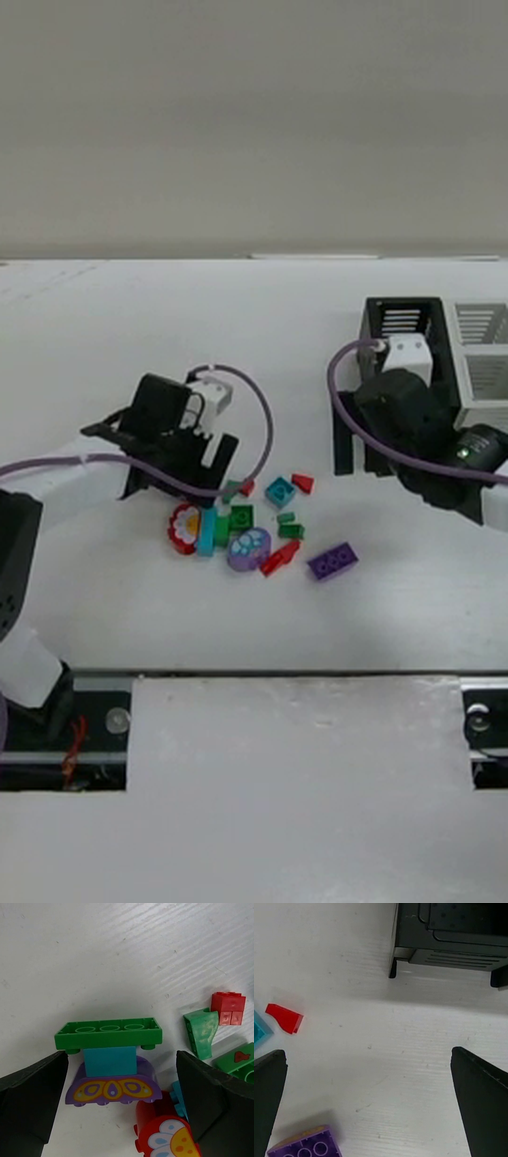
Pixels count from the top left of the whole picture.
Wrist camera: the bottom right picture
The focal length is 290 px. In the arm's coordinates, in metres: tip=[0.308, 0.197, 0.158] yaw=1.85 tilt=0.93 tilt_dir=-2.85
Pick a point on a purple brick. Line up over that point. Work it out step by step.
Purple brick: pixel (305, 1154)
Spot straight below the gripper: (376, 1044)
Gap right in the picture ~ -0.067 m
Gap up in the picture ~ -0.100 m
Picture right, in the arm's axes = (cos(yaw), sin(yaw)) = (cos(1.85), sin(1.85)) = (-0.276, 0.961)
Picture up, in the arm's axes = (-sin(yaw), cos(yaw)) = (-0.961, -0.276)
Move = gap right * picture right + gap up * picture up = -0.067 * (-0.276, 0.961) + (-0.100) * (-0.961, -0.276) = (0.115, -0.037) m
Target = tip + move = (0.308, 0.197) + (0.115, -0.037) = (0.423, 0.160) m
Length of the move = sqrt(0.115**2 + (-0.037)**2) = 0.121 m
Lined up to begin with (within 0.02 m)? 0.121 >= 0.02, so no
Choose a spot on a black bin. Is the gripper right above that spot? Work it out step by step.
Black bin: pixel (493, 907)
Spot straight below the gripper: (376, 1044)
Gap right in the picture ~ 0.108 m
Gap up in the picture ~ 0.123 m
Picture right, in the arm's axes = (cos(yaw), sin(yaw)) = (cos(1.85), sin(1.85)) = (-0.276, 0.961)
Picture up, in the arm's axes = (-sin(yaw), cos(yaw)) = (-0.961, -0.276)
Move = gap right * picture right + gap up * picture up = 0.108 * (-0.276, 0.961) + 0.123 * (-0.961, -0.276) = (-0.148, 0.070) m
Target = tip + move = (0.308, 0.197) + (-0.148, 0.070) = (0.160, 0.267) m
Length of the move = sqrt((-0.148)**2 + 0.070**2) = 0.164 m
Lined up (within 0.02 m)? 0.164 >= 0.02, so no
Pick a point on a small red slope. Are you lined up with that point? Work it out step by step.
Small red slope: pixel (284, 1017)
Spot straight below the gripper: (376, 1044)
Gap right in the picture ~ -0.086 m
Gap up in the picture ~ 0.027 m
Picture right, in the arm's axes = (cos(yaw), sin(yaw)) = (cos(1.85), sin(1.85)) = (-0.276, 0.961)
Picture up, in the arm's axes = (-sin(yaw), cos(yaw)) = (-0.961, -0.276)
Move = gap right * picture right + gap up * picture up = -0.086 * (-0.276, 0.961) + 0.027 * (-0.961, -0.276) = (-0.002, -0.090) m
Target = tip + move = (0.308, 0.197) + (-0.002, -0.090) = (0.306, 0.107) m
Length of the move = sqrt((-0.002)**2 + (-0.090)**2) = 0.090 m
Lined up (within 0.02 m)? 0.090 >= 0.02, so no
